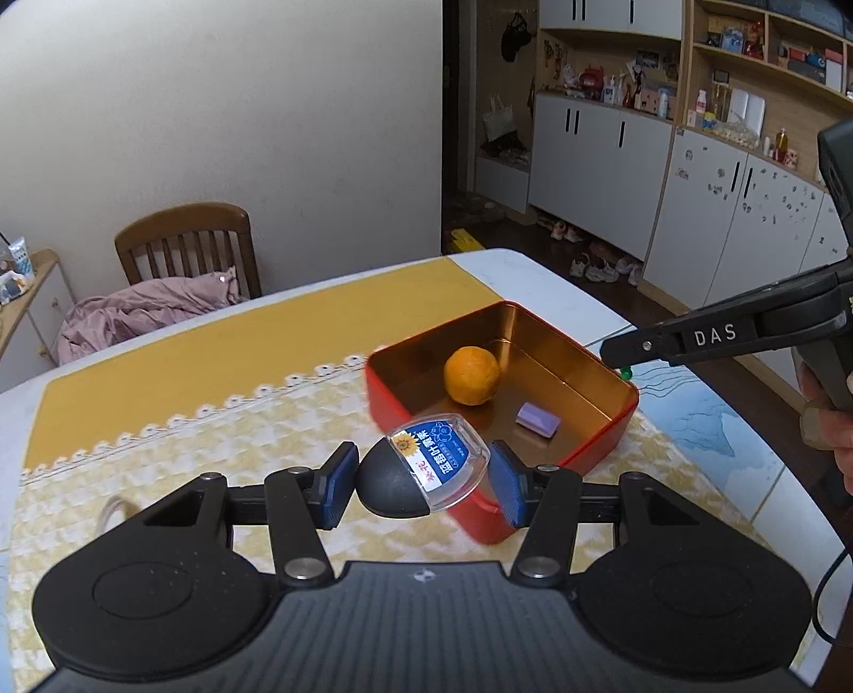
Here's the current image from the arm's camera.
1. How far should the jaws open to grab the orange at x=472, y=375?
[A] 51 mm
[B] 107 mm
[A] 51 mm
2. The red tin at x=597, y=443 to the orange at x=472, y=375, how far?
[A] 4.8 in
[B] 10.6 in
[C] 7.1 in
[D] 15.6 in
[A] 4.8 in
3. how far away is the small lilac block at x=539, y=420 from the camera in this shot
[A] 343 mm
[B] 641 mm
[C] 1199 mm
[A] 343 mm
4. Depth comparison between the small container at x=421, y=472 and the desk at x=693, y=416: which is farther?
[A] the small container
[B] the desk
[B] the desk
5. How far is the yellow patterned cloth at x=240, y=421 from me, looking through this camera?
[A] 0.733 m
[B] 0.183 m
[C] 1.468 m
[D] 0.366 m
[D] 0.366 m
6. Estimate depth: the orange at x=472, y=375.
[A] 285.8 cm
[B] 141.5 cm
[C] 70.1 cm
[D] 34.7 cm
[D] 34.7 cm
